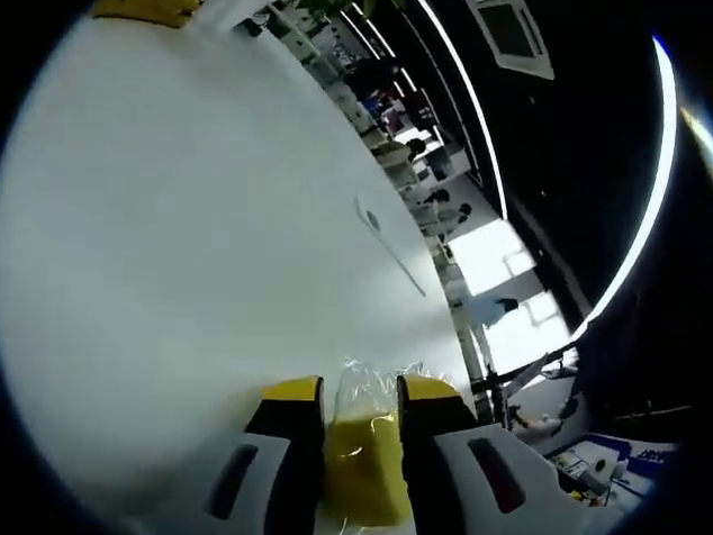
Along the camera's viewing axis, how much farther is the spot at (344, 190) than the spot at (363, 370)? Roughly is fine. 6 inches
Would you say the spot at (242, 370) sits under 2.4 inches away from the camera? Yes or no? no
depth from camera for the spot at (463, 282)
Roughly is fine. 204 inches
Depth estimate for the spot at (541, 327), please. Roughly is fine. 149 inches
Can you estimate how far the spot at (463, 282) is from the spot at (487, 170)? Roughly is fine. 124 inches
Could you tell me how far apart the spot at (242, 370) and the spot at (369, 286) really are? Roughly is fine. 8 inches
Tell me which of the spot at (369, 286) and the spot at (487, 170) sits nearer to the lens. the spot at (369, 286)
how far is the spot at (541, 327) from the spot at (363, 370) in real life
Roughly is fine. 213 inches
